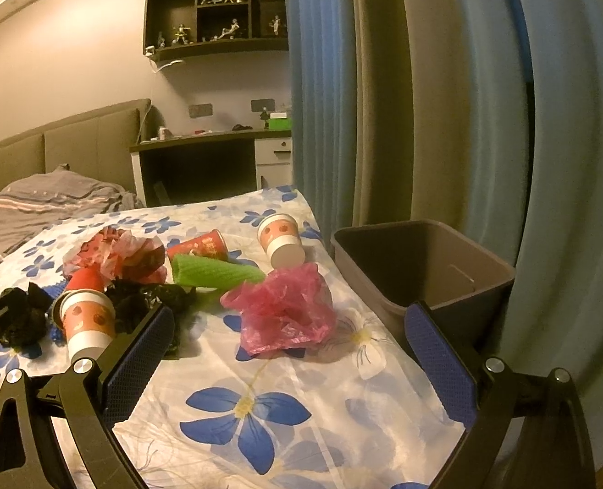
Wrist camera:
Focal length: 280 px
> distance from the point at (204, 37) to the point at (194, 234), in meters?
About 1.651 m.
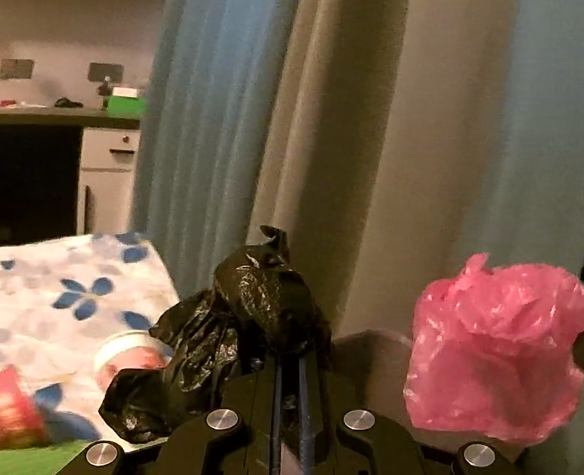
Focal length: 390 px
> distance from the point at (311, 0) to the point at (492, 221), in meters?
About 0.367 m.
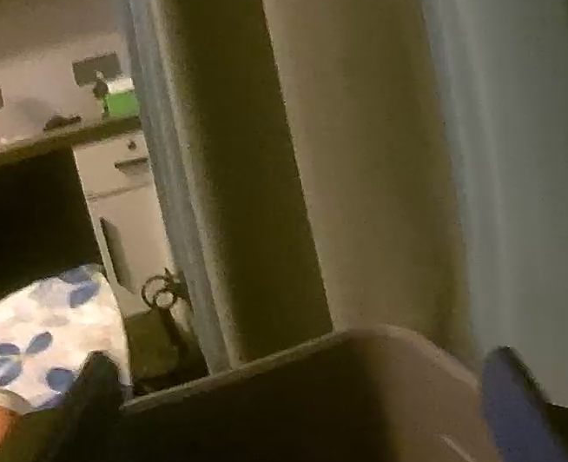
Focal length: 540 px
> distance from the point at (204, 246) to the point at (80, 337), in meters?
About 0.189 m.
